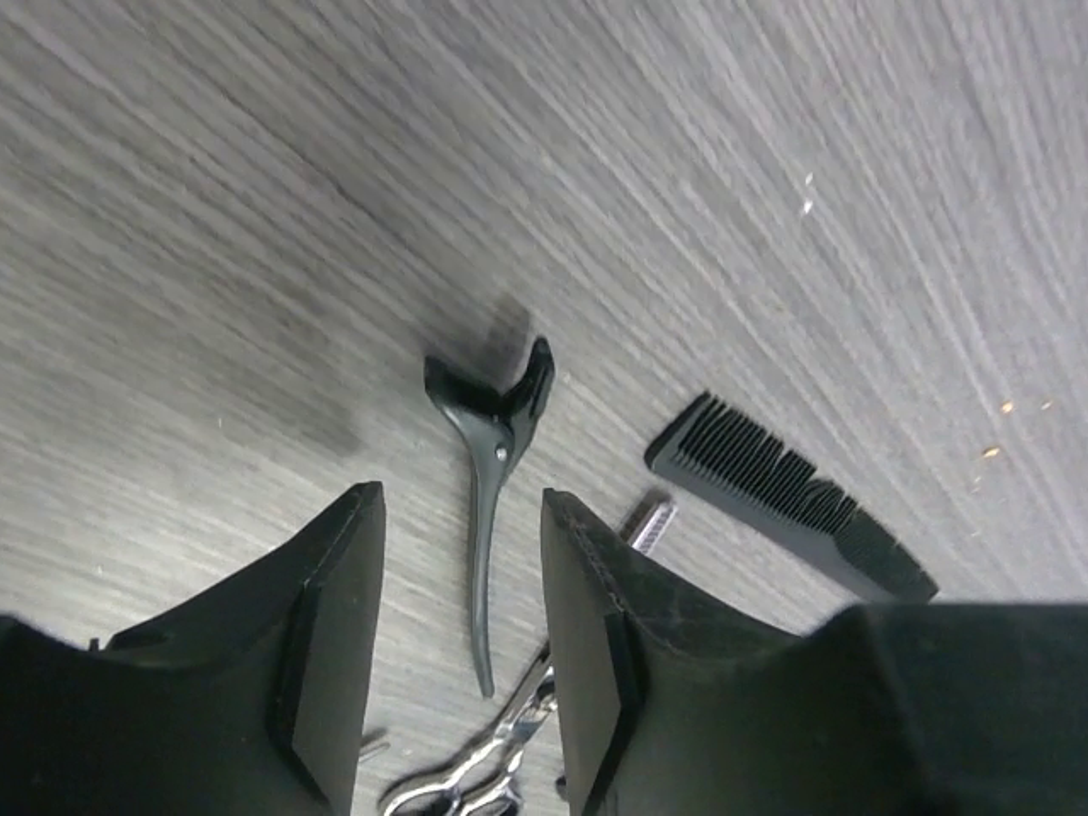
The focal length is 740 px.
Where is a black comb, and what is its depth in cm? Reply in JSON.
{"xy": [714, 454], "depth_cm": 19.4}
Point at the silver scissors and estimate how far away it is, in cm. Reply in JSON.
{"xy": [434, 782], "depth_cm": 23.6}
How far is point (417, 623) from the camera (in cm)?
19.4
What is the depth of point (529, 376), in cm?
15.7
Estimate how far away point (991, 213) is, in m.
0.180
